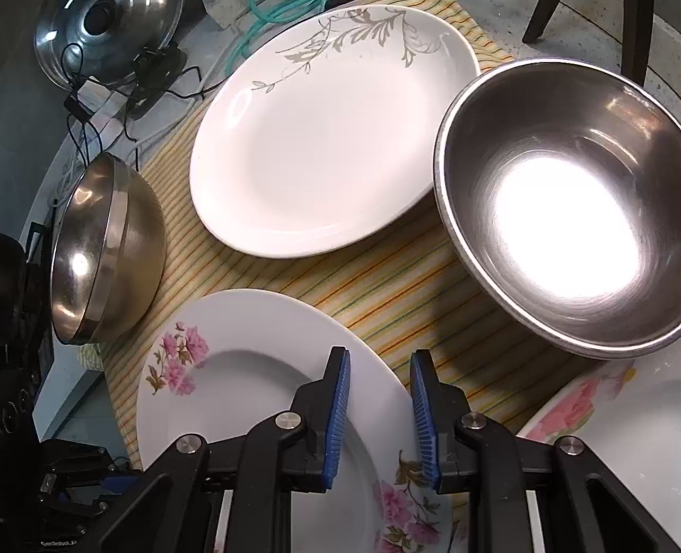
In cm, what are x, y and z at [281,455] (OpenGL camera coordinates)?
(-1.5, -4.2, -6.8)

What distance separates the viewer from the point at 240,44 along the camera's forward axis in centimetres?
30.7

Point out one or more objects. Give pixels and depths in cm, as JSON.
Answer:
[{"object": "striped cloth", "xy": [400, 296], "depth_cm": 15.0}]

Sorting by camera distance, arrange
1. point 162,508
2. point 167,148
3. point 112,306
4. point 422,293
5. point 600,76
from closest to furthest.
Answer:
point 162,508
point 600,76
point 422,293
point 112,306
point 167,148

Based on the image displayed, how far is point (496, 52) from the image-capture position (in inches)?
6.66

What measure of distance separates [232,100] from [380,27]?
11.5 cm

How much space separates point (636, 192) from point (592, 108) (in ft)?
0.130

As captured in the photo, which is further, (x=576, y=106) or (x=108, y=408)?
(x=108, y=408)

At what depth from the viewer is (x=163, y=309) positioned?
0.224m

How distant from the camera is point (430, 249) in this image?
5.83 inches

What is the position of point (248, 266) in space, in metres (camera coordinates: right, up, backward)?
(-0.055, 0.006, -0.191)

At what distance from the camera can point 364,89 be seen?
183mm

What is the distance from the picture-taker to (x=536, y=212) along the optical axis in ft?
0.364

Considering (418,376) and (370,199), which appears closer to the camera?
(418,376)

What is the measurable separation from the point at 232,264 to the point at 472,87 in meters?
0.164

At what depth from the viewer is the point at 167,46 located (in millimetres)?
413

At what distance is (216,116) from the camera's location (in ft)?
0.656

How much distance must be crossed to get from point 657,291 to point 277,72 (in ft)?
0.851
